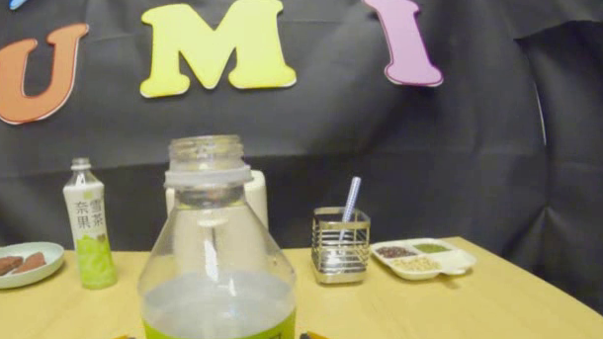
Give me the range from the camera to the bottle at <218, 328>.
It's about 0.090 m away.
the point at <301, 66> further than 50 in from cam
no
